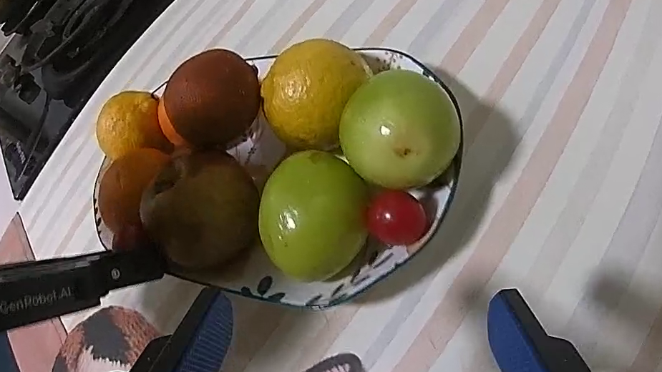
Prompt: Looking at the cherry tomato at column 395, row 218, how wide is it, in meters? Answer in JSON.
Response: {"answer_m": 0.027}

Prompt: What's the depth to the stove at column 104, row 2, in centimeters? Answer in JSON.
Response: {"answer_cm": 46.0}

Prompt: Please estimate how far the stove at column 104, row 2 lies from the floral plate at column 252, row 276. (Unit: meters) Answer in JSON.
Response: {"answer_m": 0.446}

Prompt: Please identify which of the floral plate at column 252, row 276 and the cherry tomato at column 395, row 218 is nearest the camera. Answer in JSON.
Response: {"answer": "cherry tomato"}

